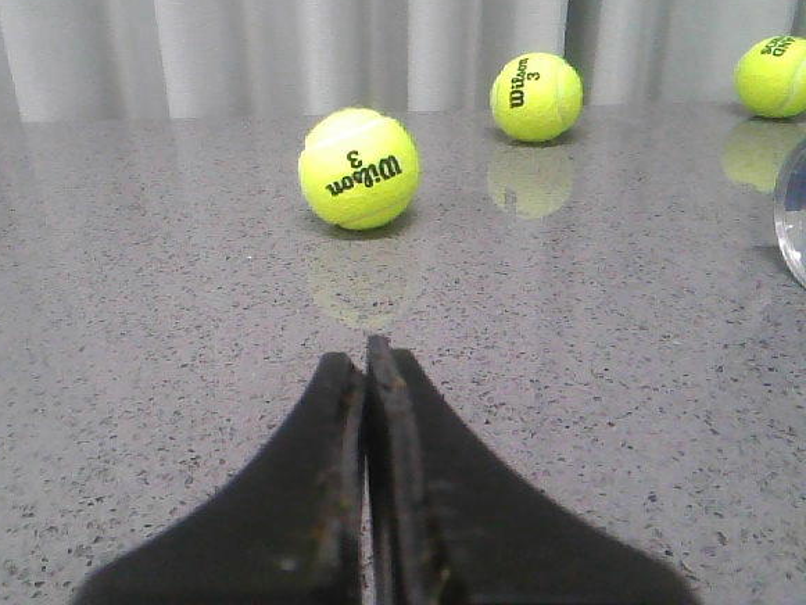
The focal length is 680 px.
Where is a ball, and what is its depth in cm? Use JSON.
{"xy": [357, 164], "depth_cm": 35.9}
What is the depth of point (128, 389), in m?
0.263
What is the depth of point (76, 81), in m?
0.655
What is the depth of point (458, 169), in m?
0.489
